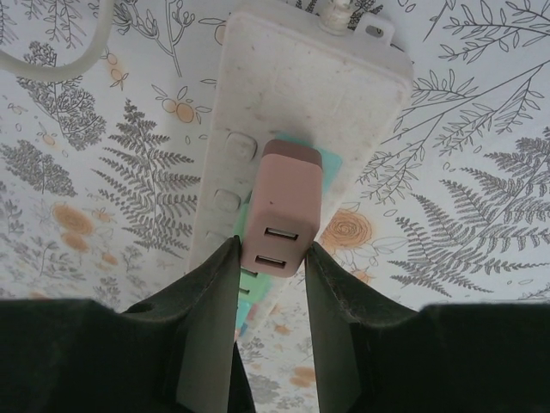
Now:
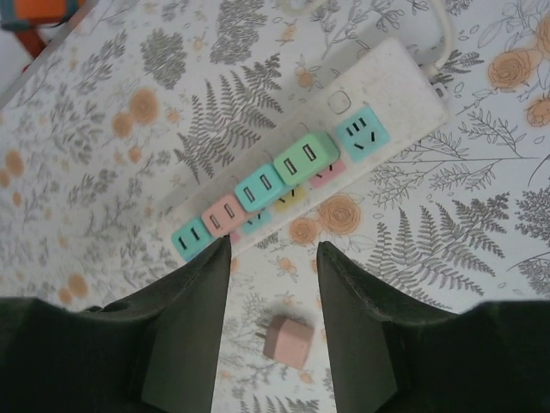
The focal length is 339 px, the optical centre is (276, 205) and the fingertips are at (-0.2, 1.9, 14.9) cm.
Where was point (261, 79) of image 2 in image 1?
[140, 139]
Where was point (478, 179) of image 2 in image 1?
[513, 112]
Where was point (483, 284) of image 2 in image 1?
out of view
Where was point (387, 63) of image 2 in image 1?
[259, 63]
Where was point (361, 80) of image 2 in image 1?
[244, 106]
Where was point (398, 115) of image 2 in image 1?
[331, 125]
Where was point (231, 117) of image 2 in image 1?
[151, 191]
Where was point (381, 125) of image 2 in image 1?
[316, 147]
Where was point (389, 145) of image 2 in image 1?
[347, 167]
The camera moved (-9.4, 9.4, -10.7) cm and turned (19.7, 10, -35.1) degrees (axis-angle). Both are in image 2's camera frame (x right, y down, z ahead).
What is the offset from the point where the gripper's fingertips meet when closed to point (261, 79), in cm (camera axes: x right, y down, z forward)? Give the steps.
In image 1: (140, 139)
Lens distortion: small
Without the rotation = (140, 139) rotated by (-19.7, -10, 35.1) degrees = (109, 163)
Parallax in x = 109 - 261 = -152 px
Pixels from centre = 109 - 276 = -167 px
Depth = (focal length * move right - pixels from centre * move ahead) / parallax = (339 * (-9.4) - (-167) * (-10.7)) / (-152) = (-3186.6 - 1786.9) / (-152) = -4973.5 / (-152) = 32.7 cm
Right of the camera = (x - centre x) * depth / focal length = (261 - 276) * 32.7 / 339 = -1.4 cm
Down from the camera = (y - centre y) * depth / focal length = (79 - 205) * 32.7 / 339 = -12.2 cm
Offset = (right, down, depth) - fingertips = (-1.4, -12.2, 32.7) - (-0.2, 1.9, 14.9) = (-1.2, -14.1, 17.8) cm
Between the fingers? no
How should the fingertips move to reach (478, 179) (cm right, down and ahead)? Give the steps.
In image 1: (513, 112)
Lens distortion: small
Without the rotation = (513, 112) rotated by (-19.7, -10, 35.1) degrees = (418, 353)
Parallax in y = 353 - 179 = 174 px
Pixels from centre = 353 - 205 = 148 px
Depth = (focal length * move down - pixels from centre * move ahead) / parallax = (339 * 9.4 - 148 * (-10.7)) / 174 = (3186.6 - (-1583.6)) / 174 = 4770.2 / 174 = 27.4 cm
Right of the camera ~ 16.5 cm
Down from the camera ~ -2.1 cm
Offset = (right, down, depth) - fingertips = (16.5, -2.1, 27.4) - (-0.2, 1.9, 14.9) = (16.7, -4.0, 12.5) cm
Between the fingers? no
